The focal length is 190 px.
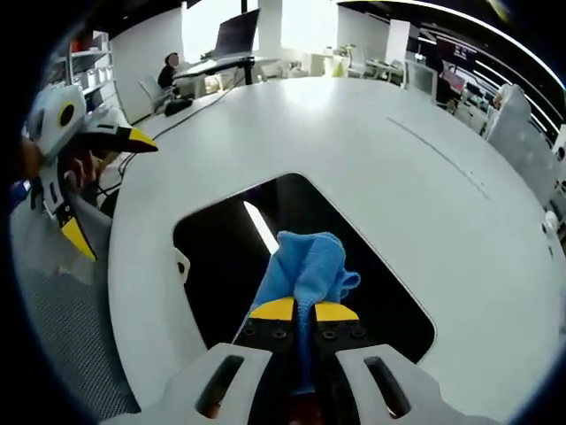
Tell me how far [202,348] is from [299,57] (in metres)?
5.440

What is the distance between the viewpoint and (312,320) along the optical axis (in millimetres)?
86

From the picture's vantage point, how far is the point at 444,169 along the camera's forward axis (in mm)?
253

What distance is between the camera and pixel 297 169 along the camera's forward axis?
0.227 metres

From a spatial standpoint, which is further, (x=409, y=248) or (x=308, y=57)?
(x=308, y=57)

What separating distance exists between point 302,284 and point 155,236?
170 mm

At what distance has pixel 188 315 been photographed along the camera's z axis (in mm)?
120

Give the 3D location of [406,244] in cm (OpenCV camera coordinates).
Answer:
(11.1, 2.8, 16.3)

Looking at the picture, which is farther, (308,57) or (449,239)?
(308,57)

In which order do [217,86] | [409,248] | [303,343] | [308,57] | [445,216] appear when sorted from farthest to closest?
[308,57] > [217,86] > [445,216] > [409,248] > [303,343]

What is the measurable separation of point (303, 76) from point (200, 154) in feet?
15.561

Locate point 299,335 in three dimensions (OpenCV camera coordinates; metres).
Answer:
(0.002, 0.061, 0.083)

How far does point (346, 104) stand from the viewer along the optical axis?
403 mm

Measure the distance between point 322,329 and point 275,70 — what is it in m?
5.294

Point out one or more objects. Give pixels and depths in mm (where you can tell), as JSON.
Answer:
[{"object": "mirror", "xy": [230, 257]}, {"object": "blue cleaning cloth", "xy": [305, 266], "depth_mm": 116}]

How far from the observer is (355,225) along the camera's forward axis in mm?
176

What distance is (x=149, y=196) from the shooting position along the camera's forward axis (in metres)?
0.202

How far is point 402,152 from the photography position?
26.8 centimetres
